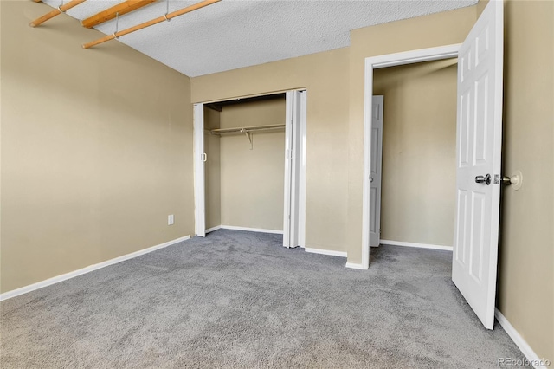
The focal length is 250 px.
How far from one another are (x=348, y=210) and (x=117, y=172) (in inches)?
98.2

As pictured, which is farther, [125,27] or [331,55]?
[331,55]

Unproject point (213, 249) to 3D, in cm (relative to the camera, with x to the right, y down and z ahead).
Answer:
(-80, 82, 314)

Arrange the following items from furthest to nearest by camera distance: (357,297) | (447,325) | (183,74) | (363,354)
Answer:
(183,74), (357,297), (447,325), (363,354)

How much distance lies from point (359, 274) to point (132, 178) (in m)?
2.66

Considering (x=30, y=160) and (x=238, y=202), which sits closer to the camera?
(x=30, y=160)

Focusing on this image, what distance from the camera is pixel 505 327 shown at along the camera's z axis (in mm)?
1486

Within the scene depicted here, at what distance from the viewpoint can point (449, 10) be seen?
216cm

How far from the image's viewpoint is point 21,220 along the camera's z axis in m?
1.97

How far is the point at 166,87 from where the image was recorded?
3.30 meters

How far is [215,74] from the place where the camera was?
356cm

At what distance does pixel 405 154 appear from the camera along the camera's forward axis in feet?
11.1

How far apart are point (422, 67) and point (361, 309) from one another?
3076 mm

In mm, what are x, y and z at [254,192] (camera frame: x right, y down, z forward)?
(-378, 141, 4258)

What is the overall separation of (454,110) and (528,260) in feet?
8.11

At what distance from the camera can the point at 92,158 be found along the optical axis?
2459 millimetres

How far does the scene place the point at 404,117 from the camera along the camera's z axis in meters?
3.36

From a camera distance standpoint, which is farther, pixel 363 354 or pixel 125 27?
pixel 125 27

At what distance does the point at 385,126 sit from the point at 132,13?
3.15 metres

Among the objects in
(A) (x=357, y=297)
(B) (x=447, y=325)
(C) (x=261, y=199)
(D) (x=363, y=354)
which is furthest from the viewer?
(C) (x=261, y=199)

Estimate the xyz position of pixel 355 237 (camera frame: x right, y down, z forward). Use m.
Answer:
(0.79, 0.54, 2.51)

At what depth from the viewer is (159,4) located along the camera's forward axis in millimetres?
2125

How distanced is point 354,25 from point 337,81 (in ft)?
1.99
